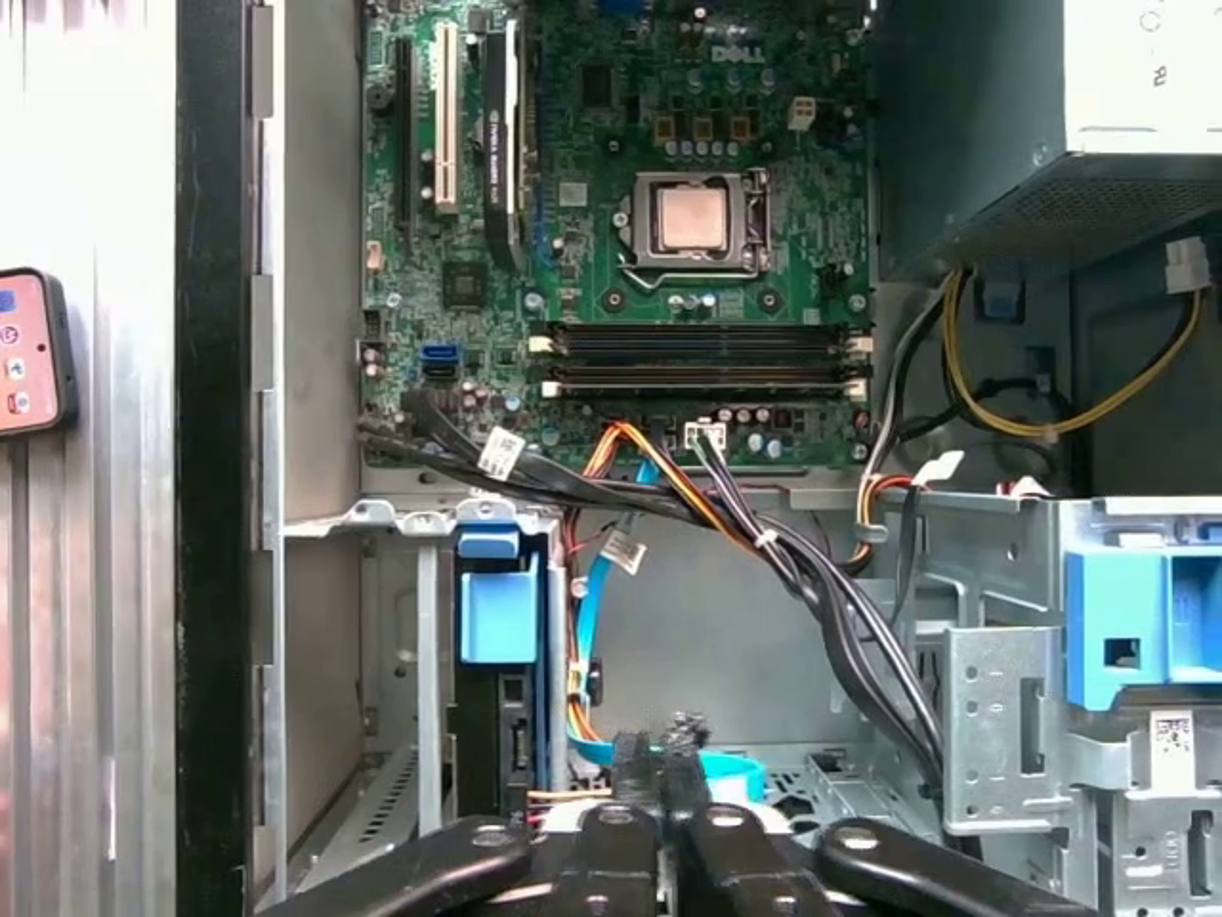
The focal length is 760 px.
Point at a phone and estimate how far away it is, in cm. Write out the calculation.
Pixel: (41, 402)
Endpoints: (39, 272), (39, 430)
Size in the image = 430 − 272 = 158 px
Actual size ≈ 7.6 cm
Distance = focal length × actual size / size in the image = 760 × 7.6 / 158 = 36.6 cm
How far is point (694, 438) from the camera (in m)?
0.339
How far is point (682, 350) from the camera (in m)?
0.356
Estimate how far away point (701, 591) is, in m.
0.381
